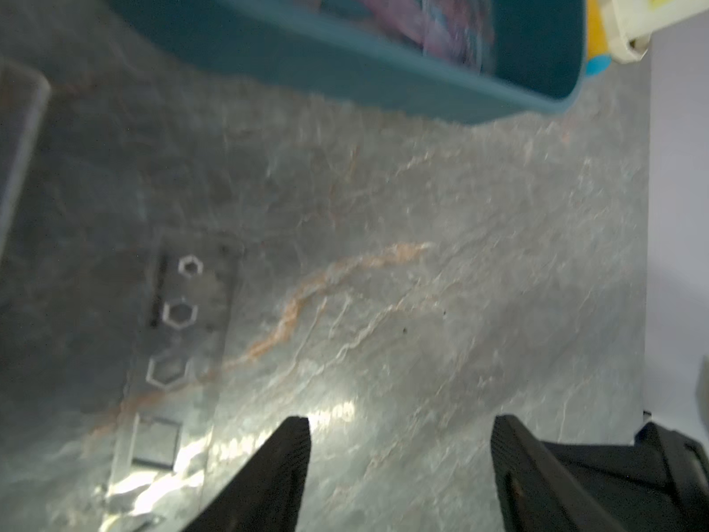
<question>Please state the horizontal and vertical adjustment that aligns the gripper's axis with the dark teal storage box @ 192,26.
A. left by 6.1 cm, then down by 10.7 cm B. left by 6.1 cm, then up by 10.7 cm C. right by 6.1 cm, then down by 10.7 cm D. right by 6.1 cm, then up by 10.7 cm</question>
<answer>B. left by 6.1 cm, then up by 10.7 cm</answer>
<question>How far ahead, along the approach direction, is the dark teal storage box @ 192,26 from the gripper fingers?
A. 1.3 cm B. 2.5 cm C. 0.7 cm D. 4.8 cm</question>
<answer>D. 4.8 cm</answer>
